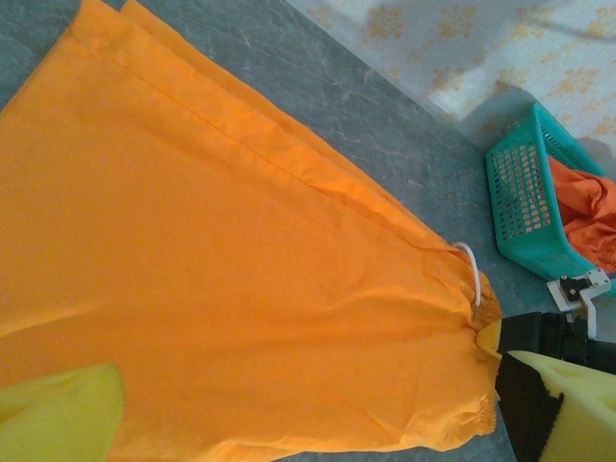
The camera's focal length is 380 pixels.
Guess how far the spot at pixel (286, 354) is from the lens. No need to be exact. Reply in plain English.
The z-distance from the camera to the spot at pixel (286, 354) is 11 in.
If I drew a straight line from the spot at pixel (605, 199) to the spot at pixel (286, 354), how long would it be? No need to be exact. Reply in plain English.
The 3D distance between the spot at pixel (605, 199) and the spot at pixel (286, 354) comes to 26 in.
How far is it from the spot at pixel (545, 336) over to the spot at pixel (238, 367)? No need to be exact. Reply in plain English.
In the real scene, the spot at pixel (545, 336) and the spot at pixel (238, 367) are separated by 12 in, point to point.
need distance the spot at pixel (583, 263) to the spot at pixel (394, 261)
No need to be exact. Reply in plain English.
Taking depth into account, the spot at pixel (583, 263) and the spot at pixel (394, 261) are 13 in apart.
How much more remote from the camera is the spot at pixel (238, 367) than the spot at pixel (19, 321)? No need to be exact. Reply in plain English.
The front-to-back separation from the spot at pixel (19, 321) back to the spot at pixel (238, 367) is 2 in.
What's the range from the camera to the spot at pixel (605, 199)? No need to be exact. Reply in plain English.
The spot at pixel (605, 199) sits 25 in from the camera.
